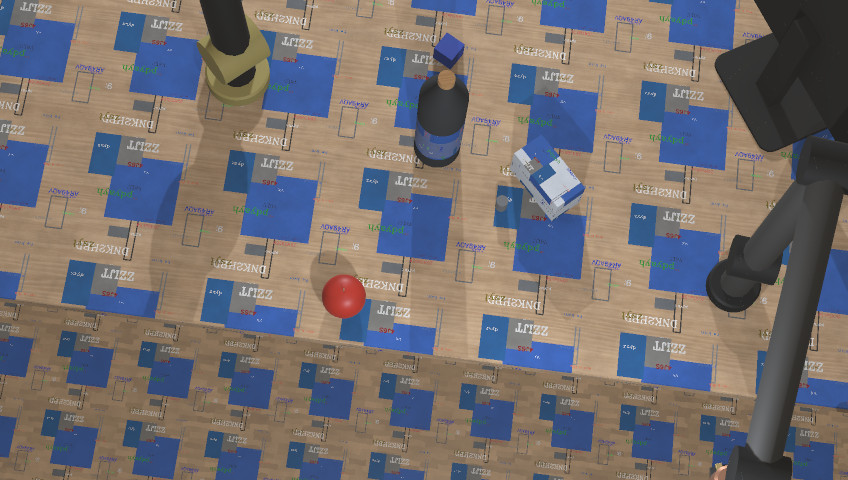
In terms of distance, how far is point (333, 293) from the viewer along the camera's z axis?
2733 mm

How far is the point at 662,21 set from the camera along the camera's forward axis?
3011 millimetres

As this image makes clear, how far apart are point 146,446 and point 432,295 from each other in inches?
40.38

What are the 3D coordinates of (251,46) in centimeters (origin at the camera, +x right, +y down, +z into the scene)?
(-31.2, -35.0, 277.6)

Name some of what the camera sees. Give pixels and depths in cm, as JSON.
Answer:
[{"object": "cube", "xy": [448, 51], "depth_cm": 292.3}, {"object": "box", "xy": [547, 177], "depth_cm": 281.0}]

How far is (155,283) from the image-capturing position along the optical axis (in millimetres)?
2796

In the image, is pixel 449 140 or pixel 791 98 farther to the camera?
pixel 791 98

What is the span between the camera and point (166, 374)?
3.569 metres

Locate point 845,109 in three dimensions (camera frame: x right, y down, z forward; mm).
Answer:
(747, -231, 2721)

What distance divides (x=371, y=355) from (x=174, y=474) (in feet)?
1.733

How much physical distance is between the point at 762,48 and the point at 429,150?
70.4cm

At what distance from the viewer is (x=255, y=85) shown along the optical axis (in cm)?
289.0

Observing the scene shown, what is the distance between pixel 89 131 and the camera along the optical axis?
288.3 centimetres

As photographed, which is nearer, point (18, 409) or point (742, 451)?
point (742, 451)

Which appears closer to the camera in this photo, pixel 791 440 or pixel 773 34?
pixel 773 34

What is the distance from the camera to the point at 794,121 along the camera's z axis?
2.946 meters

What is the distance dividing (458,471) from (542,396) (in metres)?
0.266

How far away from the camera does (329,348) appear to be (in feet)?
11.831
